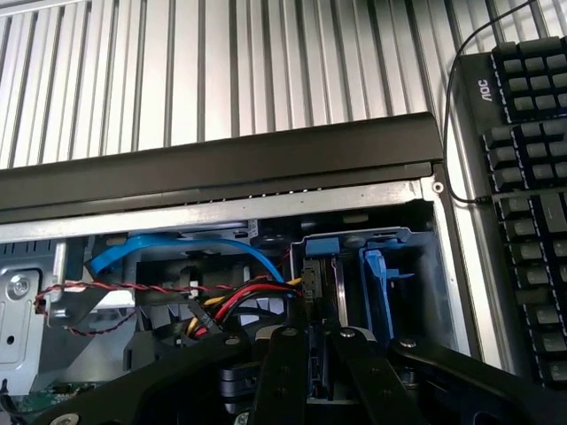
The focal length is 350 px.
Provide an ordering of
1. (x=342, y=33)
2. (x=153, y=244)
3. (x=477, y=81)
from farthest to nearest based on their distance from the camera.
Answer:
(x=342, y=33) > (x=477, y=81) > (x=153, y=244)

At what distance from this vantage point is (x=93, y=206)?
18.2 centimetres

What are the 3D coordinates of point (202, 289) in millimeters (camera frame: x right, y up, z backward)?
(-52, -47, -225)

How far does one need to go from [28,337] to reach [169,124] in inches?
10.04

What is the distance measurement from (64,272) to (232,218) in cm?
10.0

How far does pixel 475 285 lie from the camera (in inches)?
11.83

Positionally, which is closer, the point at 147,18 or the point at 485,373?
the point at 485,373

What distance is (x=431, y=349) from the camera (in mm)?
100

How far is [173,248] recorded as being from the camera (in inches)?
9.03

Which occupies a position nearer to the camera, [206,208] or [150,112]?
[206,208]

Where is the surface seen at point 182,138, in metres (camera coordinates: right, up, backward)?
(-0.113, 0.088, -0.394)

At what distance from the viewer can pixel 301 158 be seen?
6.60 inches

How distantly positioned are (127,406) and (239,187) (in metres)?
0.112

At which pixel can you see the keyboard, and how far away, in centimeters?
(523, 176), 28.9 centimeters

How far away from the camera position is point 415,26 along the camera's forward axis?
38.7 cm

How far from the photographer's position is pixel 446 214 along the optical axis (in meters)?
0.152

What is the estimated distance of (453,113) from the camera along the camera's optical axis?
34.3 cm

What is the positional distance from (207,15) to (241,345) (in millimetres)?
454
